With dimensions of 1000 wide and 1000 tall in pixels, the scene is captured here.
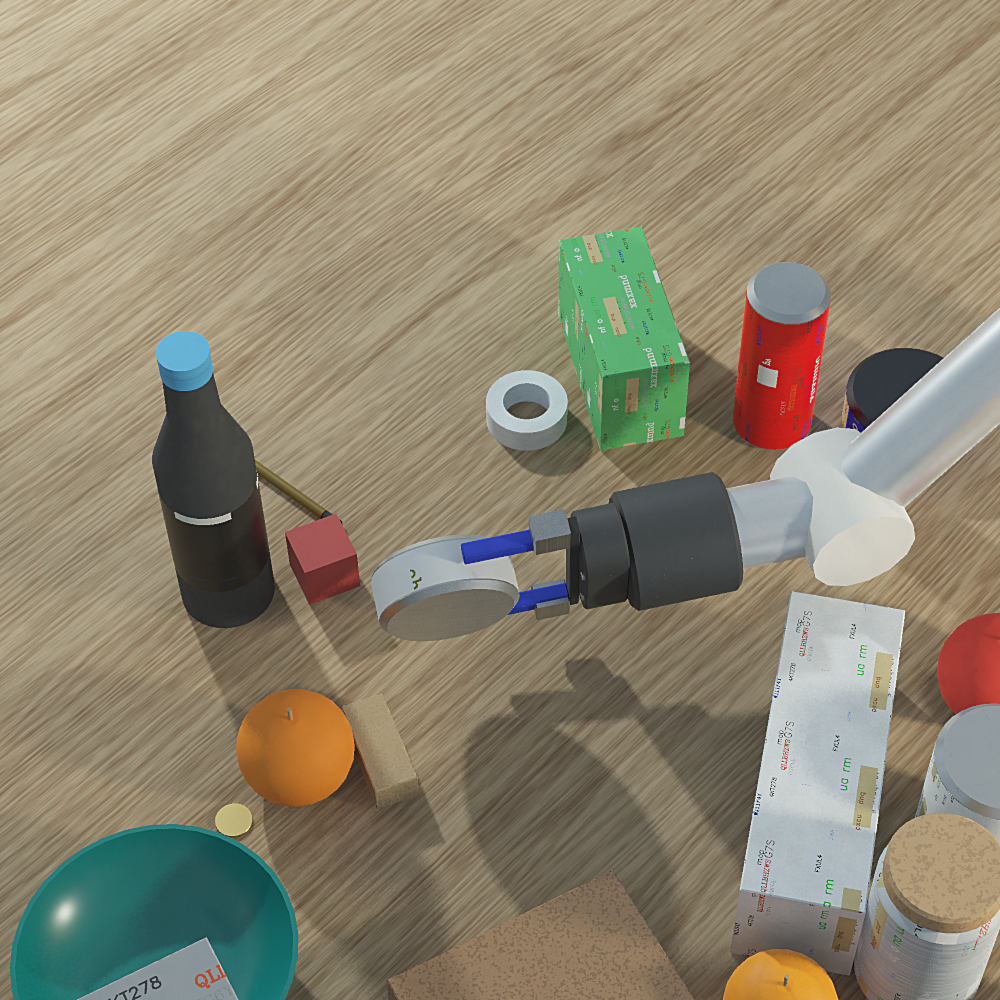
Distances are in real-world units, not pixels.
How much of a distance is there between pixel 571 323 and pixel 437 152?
0.229 m

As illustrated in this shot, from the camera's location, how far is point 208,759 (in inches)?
52.85

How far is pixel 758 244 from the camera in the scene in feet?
5.250

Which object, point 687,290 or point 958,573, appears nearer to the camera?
point 958,573

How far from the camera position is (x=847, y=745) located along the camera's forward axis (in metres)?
1.253

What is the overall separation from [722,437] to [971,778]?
0.364 meters

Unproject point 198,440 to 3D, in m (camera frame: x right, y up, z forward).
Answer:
(-0.173, 0.034, 1.272)

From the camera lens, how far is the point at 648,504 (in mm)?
1300

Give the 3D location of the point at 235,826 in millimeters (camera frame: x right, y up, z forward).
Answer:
(-157, -194, 1312)

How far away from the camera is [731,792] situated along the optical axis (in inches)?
52.12

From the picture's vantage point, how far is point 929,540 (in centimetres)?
143.6

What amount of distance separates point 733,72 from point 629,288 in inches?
12.67

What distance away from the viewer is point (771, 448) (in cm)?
147.7

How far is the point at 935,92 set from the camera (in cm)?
169.6

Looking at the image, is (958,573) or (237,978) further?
(958,573)

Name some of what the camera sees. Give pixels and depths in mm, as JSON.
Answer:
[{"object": "bottle", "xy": [209, 492], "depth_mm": 1291}]

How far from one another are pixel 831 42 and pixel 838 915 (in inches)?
31.31

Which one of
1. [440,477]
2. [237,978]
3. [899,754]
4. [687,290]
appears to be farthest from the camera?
[687,290]
